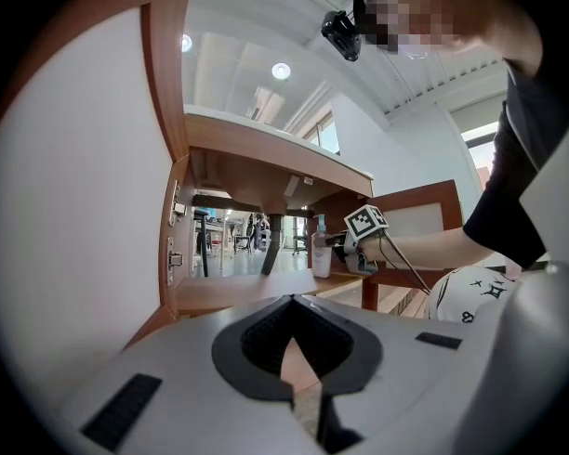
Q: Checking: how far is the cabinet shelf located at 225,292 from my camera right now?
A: 26.8 centimetres
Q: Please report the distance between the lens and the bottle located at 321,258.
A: 40.4 centimetres
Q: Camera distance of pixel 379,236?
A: 28.6 centimetres
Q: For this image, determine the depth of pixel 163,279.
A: 13.2 centimetres
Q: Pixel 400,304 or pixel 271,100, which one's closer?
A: pixel 400,304
